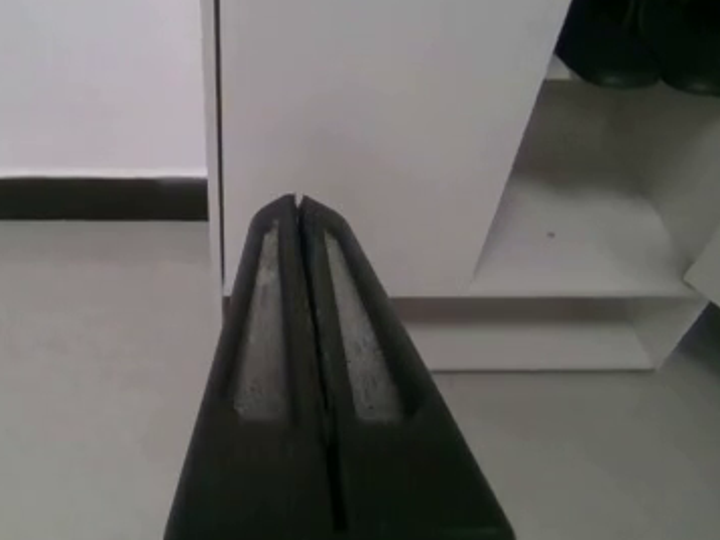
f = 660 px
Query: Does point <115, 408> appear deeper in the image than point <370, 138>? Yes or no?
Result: Yes.
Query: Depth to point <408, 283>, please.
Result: About 587 millimeters.
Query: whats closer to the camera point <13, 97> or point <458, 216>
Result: Point <458, 216>.
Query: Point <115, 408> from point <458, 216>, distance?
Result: About 368 millimeters.
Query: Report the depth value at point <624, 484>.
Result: About 665 millimeters.
